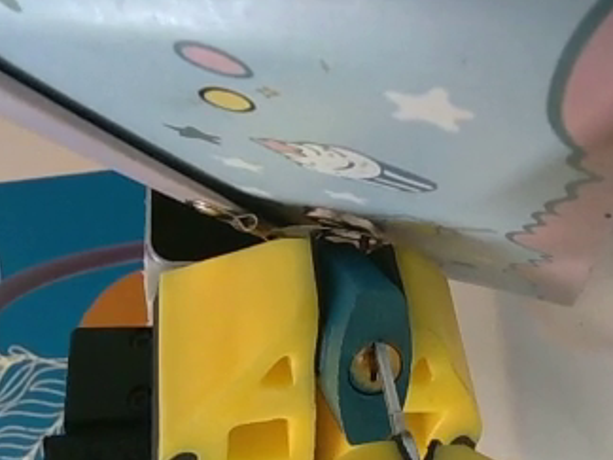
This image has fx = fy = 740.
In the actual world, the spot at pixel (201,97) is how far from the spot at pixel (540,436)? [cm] approximately 33.2 centimeters
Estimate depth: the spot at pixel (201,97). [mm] approximately 77 millimeters
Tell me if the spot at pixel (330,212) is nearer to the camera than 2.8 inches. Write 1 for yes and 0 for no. 0
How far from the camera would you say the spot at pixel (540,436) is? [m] approximately 0.360 meters
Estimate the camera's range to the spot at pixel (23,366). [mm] approximately 768 millimeters
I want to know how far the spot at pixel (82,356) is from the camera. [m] approximately 0.181 meters
